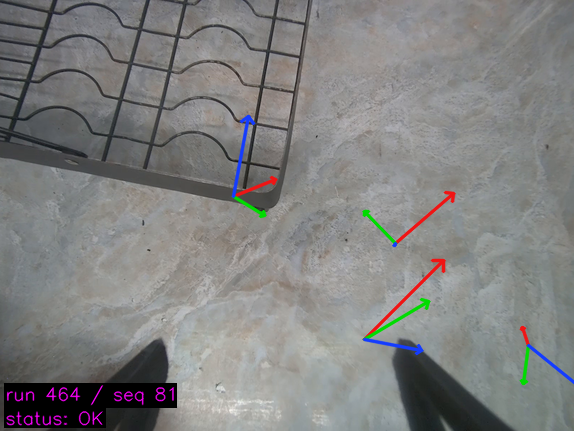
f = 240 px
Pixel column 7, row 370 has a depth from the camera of 20 cm.
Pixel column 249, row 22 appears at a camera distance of 25 cm.
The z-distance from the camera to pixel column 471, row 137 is 25 cm.
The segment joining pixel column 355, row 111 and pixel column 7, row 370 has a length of 39 cm.
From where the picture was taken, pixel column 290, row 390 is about 21 cm away.
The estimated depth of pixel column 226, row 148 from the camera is 24 cm.
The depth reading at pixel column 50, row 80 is 24 cm.
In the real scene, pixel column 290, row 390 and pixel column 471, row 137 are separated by 29 cm, point to point.
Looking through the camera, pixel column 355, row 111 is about 25 cm away.
